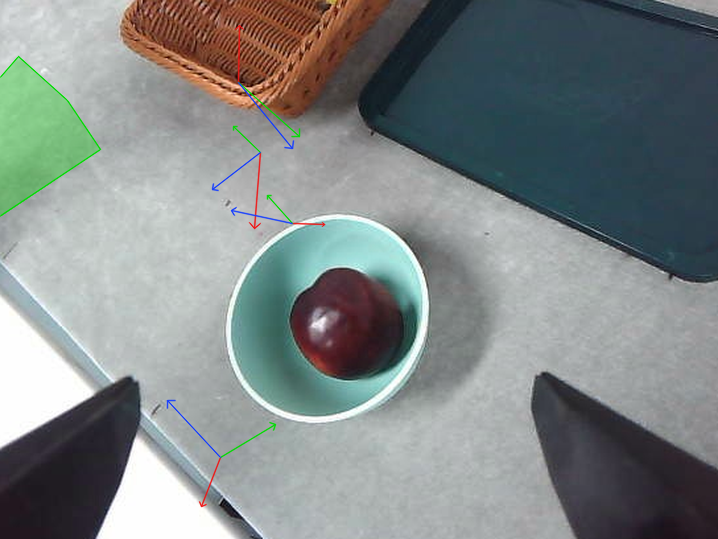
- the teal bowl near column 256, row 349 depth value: 0.367 m
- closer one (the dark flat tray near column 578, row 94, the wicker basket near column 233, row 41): the dark flat tray
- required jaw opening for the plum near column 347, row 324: 0.061 m
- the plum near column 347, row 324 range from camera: 0.320 m
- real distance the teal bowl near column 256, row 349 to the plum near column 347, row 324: 0.076 m
